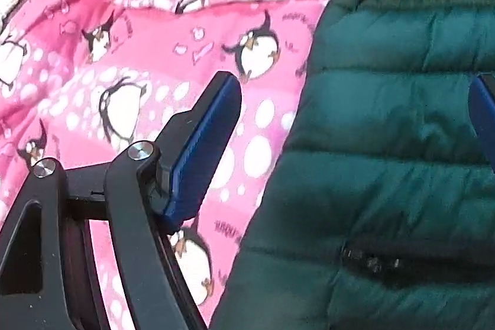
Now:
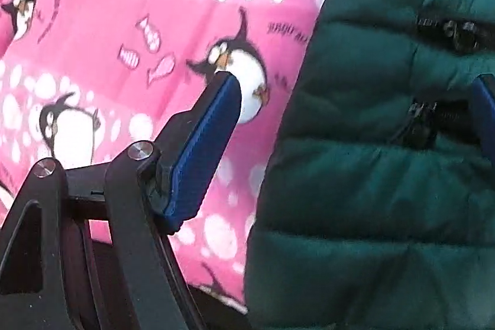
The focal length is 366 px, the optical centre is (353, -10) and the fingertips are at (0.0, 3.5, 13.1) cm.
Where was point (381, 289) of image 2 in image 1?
out of view
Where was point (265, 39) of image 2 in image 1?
[213, 236]
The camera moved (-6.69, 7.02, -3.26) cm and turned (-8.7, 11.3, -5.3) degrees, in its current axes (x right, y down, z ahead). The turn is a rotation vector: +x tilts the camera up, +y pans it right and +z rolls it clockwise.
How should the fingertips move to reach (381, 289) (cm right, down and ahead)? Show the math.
In image 1: out of view, so can't triangulate
Depth ≈ 10.1 cm
Right of the camera ≈ 1.0 cm
Down from the camera ≈ 11.0 cm
Offset = (right, down, depth) - fingertips = (1.0, 11.0, 10.1) - (0.0, 3.5, 13.1) = (1.0, 7.5, -3.0) cm
If I closed now, would that point be between the fingertips? no
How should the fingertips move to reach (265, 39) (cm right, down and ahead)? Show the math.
In image 1: (213, 236)
Lens distortion: too large to triangulate
Depth ≈ 17.6 cm
Right of the camera = (x - centre x) × depth / focal length = (265 - 353) × 17.6 / 366 = -4.2 cm
Down from the camera = (y - centre y) × depth / focal length = (39 - (-10)) × 17.6 / 366 = 2.4 cm
Offset = (right, down, depth) - fingertips = (-4.2, 2.4, 17.6) - (0.0, 3.5, 13.1) = (-4.2, -1.1, 4.5) cm
If I closed now, would that point be between the fingertips? no
